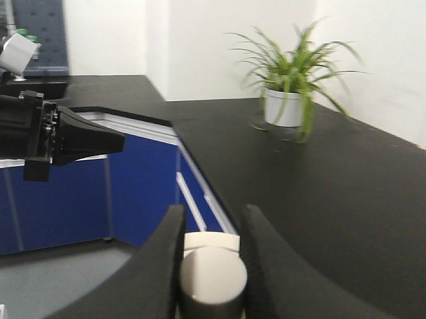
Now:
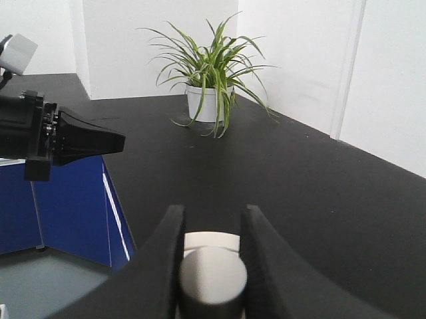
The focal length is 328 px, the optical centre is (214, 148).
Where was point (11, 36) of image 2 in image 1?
moved
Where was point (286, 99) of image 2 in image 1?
[368, 106]
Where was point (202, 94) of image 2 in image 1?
[283, 98]
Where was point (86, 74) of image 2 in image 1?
[163, 76]
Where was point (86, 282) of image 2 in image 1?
hidden
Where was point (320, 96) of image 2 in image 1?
[411, 104]
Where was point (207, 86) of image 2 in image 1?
[290, 90]
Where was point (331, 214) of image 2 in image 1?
out of view
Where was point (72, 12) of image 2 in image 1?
[150, 16]
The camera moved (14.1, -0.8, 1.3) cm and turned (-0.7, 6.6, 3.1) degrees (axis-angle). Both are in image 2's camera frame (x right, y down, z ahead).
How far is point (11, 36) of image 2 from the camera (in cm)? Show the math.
Same point in image 1: it moved, so can't triangulate
Depth by eye ≈ 29.2 cm
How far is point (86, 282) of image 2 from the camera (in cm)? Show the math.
Same point in image 1: hidden, so can't triangulate
Depth by eye ≈ 144.3 cm
